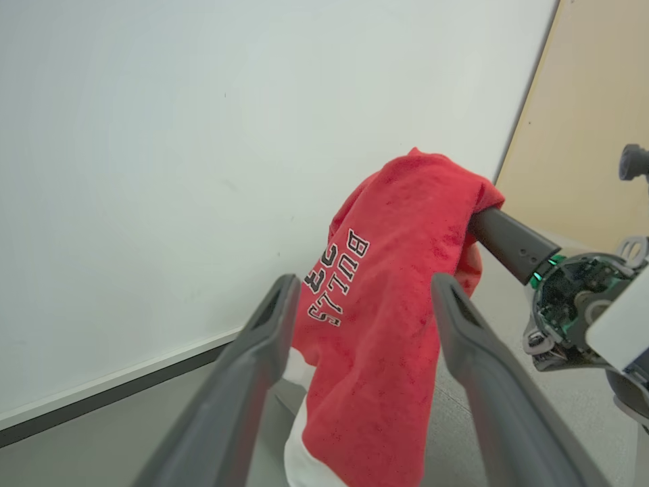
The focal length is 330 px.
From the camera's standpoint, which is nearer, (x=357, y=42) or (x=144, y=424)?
(x=144, y=424)

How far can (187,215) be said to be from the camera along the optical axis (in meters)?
0.639

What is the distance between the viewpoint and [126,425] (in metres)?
0.653

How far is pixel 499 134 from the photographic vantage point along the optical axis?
1424 mm

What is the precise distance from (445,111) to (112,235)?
100.5cm

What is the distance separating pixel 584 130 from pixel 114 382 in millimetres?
1618

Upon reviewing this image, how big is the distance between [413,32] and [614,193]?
3.058ft

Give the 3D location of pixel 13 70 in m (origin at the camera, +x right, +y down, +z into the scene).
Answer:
(-0.379, -0.211, 0.421)

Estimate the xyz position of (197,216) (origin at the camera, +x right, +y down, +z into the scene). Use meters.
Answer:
(-0.240, -0.051, 0.652)

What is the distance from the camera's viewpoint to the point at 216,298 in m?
0.752

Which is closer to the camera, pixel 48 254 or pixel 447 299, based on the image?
pixel 447 299

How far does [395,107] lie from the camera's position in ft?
2.984

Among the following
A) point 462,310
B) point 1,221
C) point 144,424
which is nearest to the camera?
point 462,310

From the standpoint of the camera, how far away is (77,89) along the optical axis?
0.470 m

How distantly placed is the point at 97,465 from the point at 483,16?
4.910ft

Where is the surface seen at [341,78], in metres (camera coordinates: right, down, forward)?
(0.041, -0.371, 0.754)

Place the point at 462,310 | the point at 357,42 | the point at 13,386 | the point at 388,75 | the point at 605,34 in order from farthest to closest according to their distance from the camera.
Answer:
the point at 605,34 → the point at 388,75 → the point at 357,42 → the point at 13,386 → the point at 462,310

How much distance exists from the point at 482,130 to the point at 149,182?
1236 mm

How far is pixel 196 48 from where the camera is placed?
54.7 cm

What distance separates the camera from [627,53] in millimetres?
1010

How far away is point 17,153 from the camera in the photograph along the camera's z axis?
452mm

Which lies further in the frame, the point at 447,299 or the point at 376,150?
the point at 376,150

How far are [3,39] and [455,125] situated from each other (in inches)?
44.76
